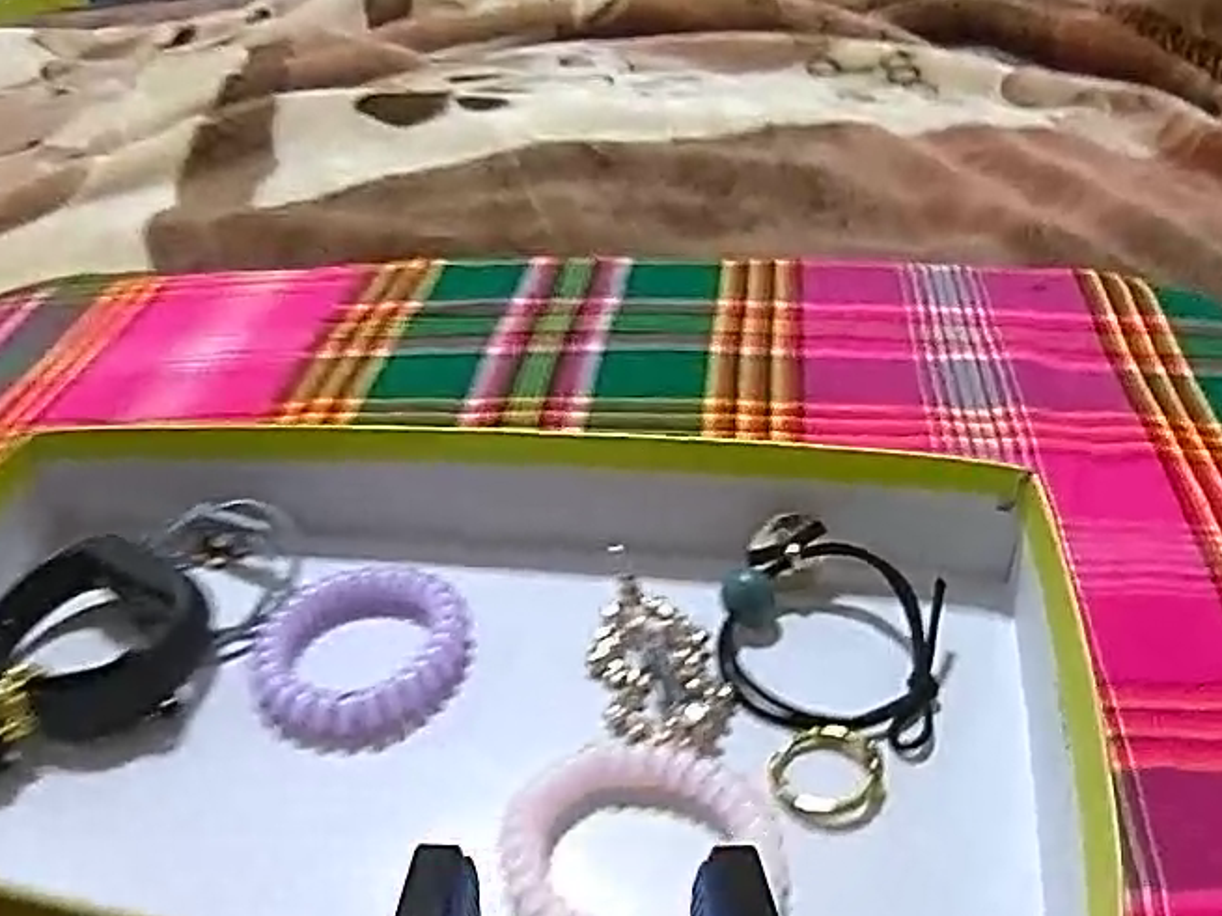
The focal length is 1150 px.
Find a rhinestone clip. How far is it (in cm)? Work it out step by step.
Pixel: (661, 661)
Edge pixels: (590, 646), (730, 697)
Size in the image = sqrt((730 - 590)^2 + (697 - 646)^2) = 149 px
True size ≈ 3.5 cm
Depth = focal length * true size / size in the image = 1150 * 3.5 / 149 = 27.0 cm
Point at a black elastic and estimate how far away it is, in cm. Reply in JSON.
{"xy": [829, 633], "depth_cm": 26.3}
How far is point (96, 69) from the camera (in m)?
1.144
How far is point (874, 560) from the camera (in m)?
0.260
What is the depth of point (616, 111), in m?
0.768
